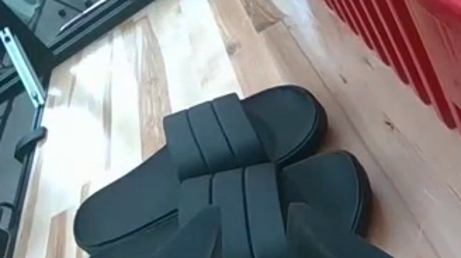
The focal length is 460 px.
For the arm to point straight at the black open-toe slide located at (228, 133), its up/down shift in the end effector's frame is 7.3 cm down.
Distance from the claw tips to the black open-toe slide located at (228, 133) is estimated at 27.4 cm.
